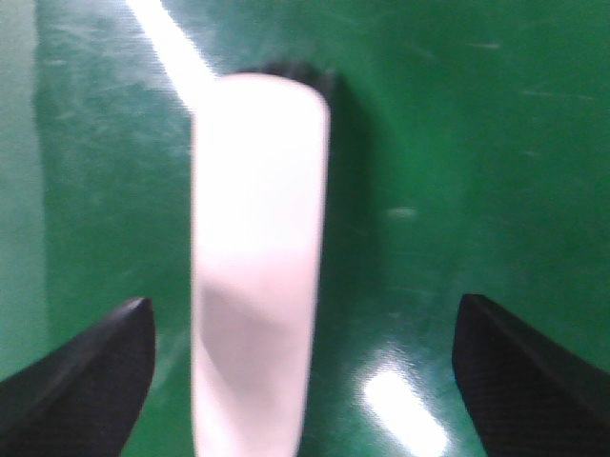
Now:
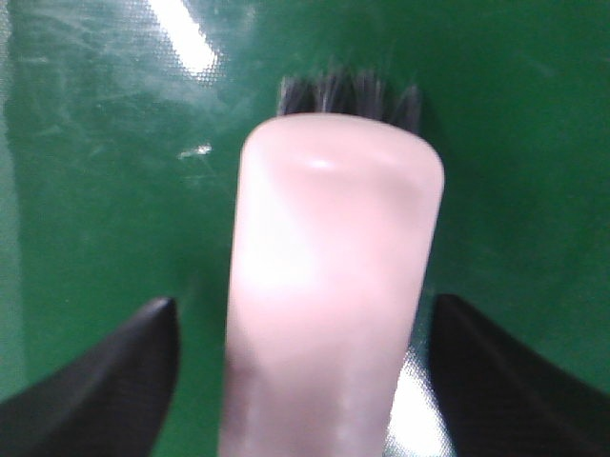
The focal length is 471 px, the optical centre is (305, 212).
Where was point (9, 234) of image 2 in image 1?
[35, 198]
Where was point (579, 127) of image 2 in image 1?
[457, 96]
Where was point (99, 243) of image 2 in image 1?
[104, 202]
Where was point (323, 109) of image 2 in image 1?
hidden
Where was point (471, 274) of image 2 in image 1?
[390, 216]
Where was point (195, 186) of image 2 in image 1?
[176, 153]
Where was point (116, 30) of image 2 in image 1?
[114, 38]
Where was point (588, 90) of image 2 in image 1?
[461, 68]
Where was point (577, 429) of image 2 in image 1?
on the gripper
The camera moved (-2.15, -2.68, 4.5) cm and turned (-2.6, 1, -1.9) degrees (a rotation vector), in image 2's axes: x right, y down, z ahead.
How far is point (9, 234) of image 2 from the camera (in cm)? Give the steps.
In image 1: (35, 198)
Lens distortion: small
With the camera's turn undone = (35, 198) rotated by (2.6, -1, 1.9) degrees = (24, 167)
Parallax in y = 167 - 234 = -67 px
Pixels from centre = 167 - 212 = -45 px
Depth = (focal length * move down - pixels from centre * move ahead) / parallax = (471 * (-2.68) - (-45) * 4.5) / (-67) = (-1262.28 - (-202.5)) / (-67) = -1059.78 / (-67) = 15.8 cm
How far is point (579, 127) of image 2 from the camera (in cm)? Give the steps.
In image 1: (457, 96)
Lens distortion: small
With the camera's turn undone = (457, 96) rotated by (2.6, -1, 1.9) degrees = (454, 79)
Parallax in x = 454 - 579 = -125 px
Pixels from centre = 454 - 305 = 149 px
Depth = (focal length * move right - pixels from centre * move ahead) / parallax = (471 * (-2.15) - 149 * 4.5) / (-125) = (-1012.65 - 670.5) / (-125) = -1683.15 / (-125) = 13.5 cm
